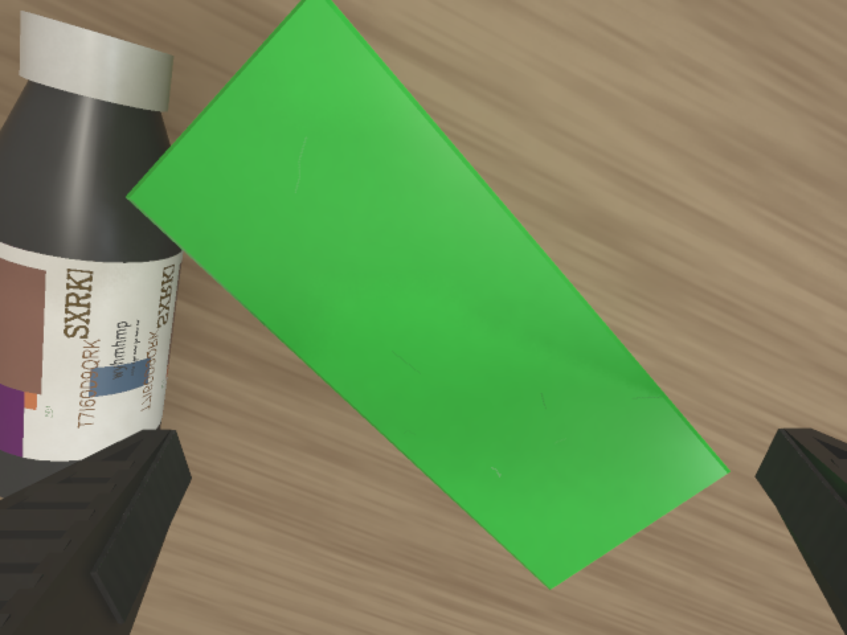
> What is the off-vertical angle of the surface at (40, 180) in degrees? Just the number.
68
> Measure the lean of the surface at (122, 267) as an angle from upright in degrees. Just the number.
43
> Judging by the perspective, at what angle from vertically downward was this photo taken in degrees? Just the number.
19
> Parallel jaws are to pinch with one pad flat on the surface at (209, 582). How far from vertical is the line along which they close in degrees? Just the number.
0
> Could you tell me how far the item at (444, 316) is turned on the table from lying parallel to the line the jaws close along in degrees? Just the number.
48
